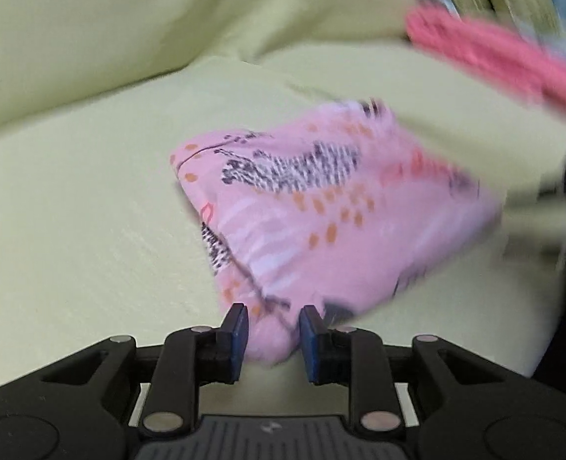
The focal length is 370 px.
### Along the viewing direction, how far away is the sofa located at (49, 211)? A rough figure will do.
About 32 cm.

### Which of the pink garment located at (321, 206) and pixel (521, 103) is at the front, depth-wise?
The pink garment located at (321, 206).

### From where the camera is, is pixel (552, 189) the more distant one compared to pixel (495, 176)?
No.

